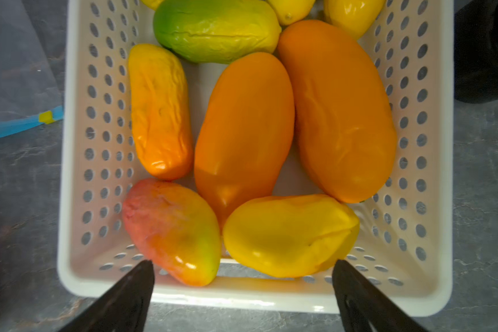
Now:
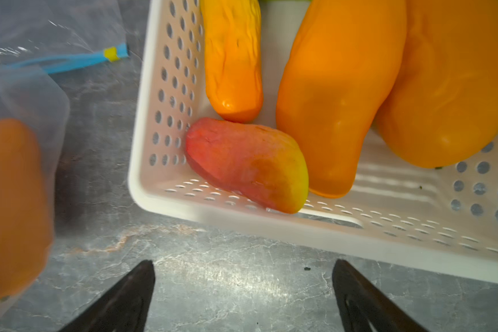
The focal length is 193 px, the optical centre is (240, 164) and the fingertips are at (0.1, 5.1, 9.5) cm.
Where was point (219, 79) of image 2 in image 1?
[145, 145]
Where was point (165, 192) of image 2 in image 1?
[99, 271]
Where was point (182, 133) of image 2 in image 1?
[122, 197]
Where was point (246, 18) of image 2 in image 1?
[168, 88]
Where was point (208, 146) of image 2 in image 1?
[130, 220]
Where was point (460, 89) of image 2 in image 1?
[350, 145]
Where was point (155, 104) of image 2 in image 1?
[81, 185]
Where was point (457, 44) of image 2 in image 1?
[341, 106]
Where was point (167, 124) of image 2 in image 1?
[101, 196]
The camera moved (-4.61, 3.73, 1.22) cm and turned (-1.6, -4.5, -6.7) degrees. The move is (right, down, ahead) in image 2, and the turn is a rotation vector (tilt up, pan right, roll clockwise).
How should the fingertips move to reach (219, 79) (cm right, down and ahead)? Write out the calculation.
In image 1: (145, 145)
Lens distortion: small, but non-square pixels can throw off triangulation
Estimated depth ≈ 15.6 cm
Right of the camera ≈ -1.7 cm
Down from the camera ≈ -6.4 cm
Offset = (right, down, depth) - fingertips = (-1.7, -6.4, 15.6) - (0.1, 5.1, 9.5) = (-1.8, -11.5, 6.1) cm
Between the fingers? no
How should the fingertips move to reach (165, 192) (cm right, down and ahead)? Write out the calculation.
In image 1: (99, 271)
Lens distortion: small
With the camera's turn undone = (99, 271) rotated by (1.6, 4.5, 6.7) degrees = (112, 244)
Parallax in x = 112 - 165 = -53 px
Pixels from centre = 112 - 240 = -128 px
Depth = (focal length · move right - pixels from centre · move ahead) / parallax = (193 · (-4.61) - (-128) · 1.22) / (-53) = (-889.73 - (-156.16)) / (-53) = -733.57 / (-53) = 13.8 cm
Right of the camera = (x - centre x) · depth / focal length = (165 - 240) · 13.8 / 193 = -5.4 cm
Down from the camera = (y - centre y) · depth / focal length = (192 - 164) · 13.8 / 193 = 2.0 cm
Offset = (right, down, depth) - fingertips = (-5.4, 2.0, 13.8) - (0.1, 5.1, 9.5) = (-5.5, -3.1, 4.3) cm
Between the fingers? no
